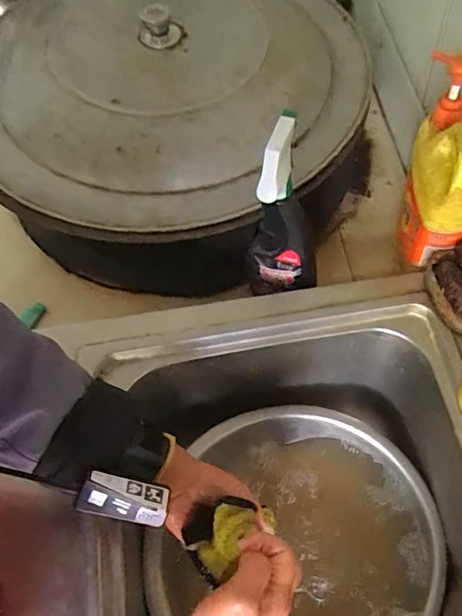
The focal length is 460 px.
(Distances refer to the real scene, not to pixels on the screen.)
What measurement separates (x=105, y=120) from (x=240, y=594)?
635 millimetres

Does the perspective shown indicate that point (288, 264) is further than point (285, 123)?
Yes

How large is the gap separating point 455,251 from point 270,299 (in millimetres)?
228

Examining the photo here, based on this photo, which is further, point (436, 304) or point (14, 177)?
point (14, 177)

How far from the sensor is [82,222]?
0.69 metres

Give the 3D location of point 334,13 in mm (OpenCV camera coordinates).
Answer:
(179, -450, 855)

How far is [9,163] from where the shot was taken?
765mm

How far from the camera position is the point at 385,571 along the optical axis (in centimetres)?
48.2

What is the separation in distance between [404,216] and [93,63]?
47.4cm

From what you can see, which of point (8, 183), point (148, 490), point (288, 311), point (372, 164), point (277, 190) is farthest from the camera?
point (372, 164)

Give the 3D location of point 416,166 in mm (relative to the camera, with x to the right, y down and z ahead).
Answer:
(232, -165, 591)

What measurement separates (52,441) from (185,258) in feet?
1.31

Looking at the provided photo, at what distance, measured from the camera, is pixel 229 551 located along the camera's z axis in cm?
31.7

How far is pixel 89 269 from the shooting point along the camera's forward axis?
77.1 cm

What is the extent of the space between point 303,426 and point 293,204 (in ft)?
0.92

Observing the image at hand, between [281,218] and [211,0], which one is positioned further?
[211,0]

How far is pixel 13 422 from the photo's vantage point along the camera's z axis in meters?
0.36

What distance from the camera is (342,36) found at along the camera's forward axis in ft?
2.68

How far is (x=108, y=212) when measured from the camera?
2.244ft

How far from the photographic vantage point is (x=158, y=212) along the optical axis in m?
0.67

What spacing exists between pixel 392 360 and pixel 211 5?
634 millimetres

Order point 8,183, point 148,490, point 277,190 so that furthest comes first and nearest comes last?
point 8,183, point 277,190, point 148,490

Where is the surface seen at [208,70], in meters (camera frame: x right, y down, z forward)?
(-0.018, -0.317, 0.772)
